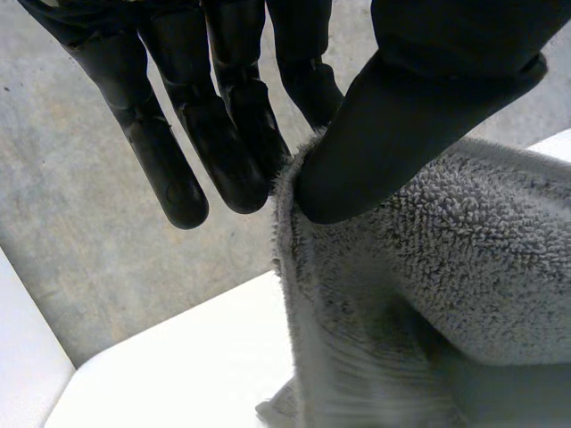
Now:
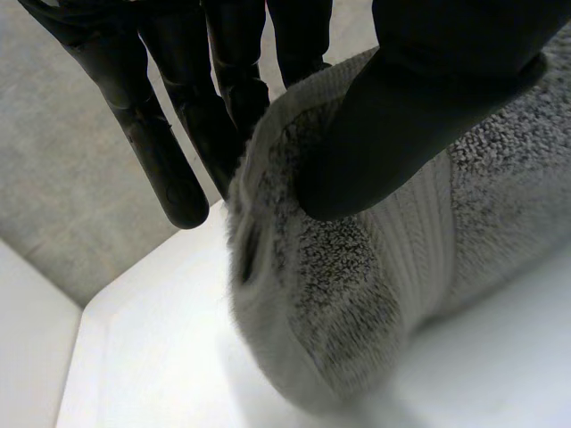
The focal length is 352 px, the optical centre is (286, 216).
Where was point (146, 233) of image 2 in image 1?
[164, 300]
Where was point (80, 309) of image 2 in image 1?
[74, 369]
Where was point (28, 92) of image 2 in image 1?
[90, 143]
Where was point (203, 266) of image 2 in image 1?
[209, 360]
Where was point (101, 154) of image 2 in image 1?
[140, 212]
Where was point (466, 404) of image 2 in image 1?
out of view
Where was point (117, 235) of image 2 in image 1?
[134, 297]
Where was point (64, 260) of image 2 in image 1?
[74, 312]
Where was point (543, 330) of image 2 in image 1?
out of view
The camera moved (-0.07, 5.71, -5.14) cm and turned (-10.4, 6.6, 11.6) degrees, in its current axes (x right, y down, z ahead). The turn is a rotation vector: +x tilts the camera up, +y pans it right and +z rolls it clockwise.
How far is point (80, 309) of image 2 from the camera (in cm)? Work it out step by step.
Same point in image 1: (74, 369)
Lens distortion: small
Corrected for the turn = (74, 369) rotated by (10.4, -6.6, -11.6) degrees = (63, 349)
Shift in y = 349 - 309 = 40 px
Pixels from centre = 349 - 216 = 133 px
Depth = (focal length * move down - pixels from centre * move ahead) / shift = (352 * 5.71 - 133 * (-5.14)) / 40 = (2009.92 - (-683.62)) / 40 = 2693.54 / 40 = 67.3 cm
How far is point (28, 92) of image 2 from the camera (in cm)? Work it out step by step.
Same point in image 1: (90, 143)
Lens distortion: small
Corrected for the turn = (90, 143) rotated by (10.4, -6.6, -11.6) degrees = (2, 116)
Shift in x = 2 - 28 = -26 px
Pixels from centre = 2 - 286 = -284 px
Depth = (focal length * move right - pixels from centre * move ahead) / shift = (352 * (-0.07) - (-284) * (-5.14)) / (-26) = (-24.64 - 1459.76) / (-26) = -1484.4 / (-26) = 57.1 cm
